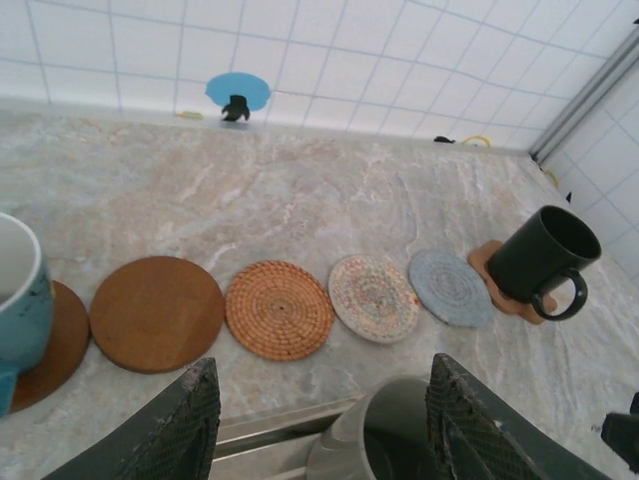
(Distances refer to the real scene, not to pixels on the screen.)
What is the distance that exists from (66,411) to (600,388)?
53.9 cm

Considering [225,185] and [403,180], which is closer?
[225,185]

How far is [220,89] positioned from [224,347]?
0.364m

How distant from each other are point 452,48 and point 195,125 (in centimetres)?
39.5

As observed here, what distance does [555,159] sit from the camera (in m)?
0.803

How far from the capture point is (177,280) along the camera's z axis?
358mm

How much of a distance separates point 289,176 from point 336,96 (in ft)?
0.574

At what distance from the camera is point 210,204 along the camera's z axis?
0.442 m

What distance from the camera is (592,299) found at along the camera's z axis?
1.793ft

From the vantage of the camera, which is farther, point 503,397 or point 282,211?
point 282,211

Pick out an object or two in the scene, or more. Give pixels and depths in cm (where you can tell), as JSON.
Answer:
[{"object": "dark mug", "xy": [539, 254], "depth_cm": 43.8}, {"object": "teal cup", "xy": [18, 290]}]

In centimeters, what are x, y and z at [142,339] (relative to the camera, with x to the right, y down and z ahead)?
(-14.3, 7.9, 31.6)

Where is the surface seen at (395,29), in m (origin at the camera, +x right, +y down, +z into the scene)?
(0.107, -0.293, 0.536)

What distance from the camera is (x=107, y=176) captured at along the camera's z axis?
422 millimetres

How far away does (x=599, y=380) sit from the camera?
17.94 inches

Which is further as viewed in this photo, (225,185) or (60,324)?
(225,185)

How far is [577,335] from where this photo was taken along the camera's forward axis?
49.2cm

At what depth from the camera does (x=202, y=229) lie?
1.367 feet
